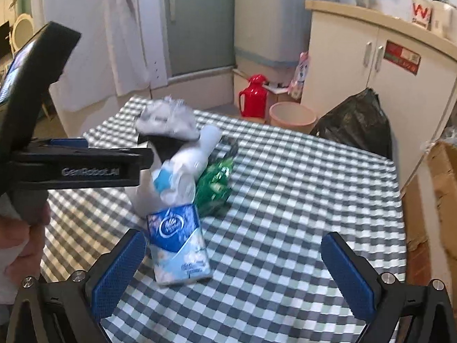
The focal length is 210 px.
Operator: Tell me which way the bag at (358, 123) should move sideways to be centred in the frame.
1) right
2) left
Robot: 2
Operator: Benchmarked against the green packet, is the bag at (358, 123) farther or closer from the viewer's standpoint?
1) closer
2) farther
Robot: 2
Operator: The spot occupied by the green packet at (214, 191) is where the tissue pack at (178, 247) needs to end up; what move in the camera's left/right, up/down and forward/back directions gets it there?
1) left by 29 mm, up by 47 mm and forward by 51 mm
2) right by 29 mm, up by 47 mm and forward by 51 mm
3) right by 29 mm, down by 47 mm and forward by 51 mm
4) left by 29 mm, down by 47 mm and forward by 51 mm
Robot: 2
